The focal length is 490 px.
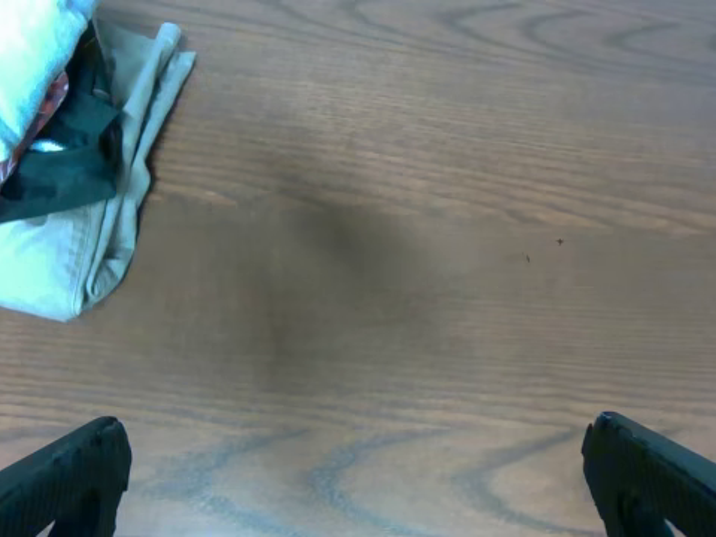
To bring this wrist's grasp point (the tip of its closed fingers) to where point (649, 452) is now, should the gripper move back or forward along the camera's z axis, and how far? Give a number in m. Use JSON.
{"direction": "back", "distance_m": 0.018}

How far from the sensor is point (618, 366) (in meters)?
0.400

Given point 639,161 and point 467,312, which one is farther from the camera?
point 639,161

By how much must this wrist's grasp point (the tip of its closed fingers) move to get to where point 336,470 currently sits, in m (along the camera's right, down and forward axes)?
(-0.015, 0.110, 0.248)

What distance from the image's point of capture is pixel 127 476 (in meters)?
0.094

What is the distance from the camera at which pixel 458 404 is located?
0.371 meters

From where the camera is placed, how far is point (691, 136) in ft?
1.670

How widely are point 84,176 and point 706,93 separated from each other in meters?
0.625

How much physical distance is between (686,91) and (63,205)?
0.620 metres

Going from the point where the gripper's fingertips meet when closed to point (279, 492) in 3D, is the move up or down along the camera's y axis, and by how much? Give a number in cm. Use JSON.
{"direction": "down", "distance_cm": 12.1}

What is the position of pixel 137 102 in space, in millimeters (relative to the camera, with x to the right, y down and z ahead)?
(-179, -135, 393)

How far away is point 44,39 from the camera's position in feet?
0.939

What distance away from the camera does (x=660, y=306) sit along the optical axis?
1.402ft

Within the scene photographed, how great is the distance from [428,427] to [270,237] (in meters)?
0.195

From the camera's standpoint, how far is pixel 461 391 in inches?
14.80

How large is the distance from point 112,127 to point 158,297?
0.130 meters

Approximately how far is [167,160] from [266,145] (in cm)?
8.5

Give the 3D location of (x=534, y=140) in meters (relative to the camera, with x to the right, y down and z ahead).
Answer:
(0.175, -0.126, 0.479)

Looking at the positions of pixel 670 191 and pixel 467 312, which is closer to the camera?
pixel 467 312

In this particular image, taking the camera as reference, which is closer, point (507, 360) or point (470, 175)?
point (507, 360)

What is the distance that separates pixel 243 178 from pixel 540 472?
0.335m

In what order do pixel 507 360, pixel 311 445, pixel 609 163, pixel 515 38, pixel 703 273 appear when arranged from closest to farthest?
pixel 311 445, pixel 507 360, pixel 703 273, pixel 609 163, pixel 515 38

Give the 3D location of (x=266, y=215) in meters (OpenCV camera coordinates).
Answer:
(-0.077, -0.045, 0.410)

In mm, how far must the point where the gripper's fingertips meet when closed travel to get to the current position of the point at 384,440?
276

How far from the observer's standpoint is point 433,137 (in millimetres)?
463

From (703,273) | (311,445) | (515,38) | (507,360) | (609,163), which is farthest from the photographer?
(515,38)

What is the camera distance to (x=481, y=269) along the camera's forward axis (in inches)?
16.43
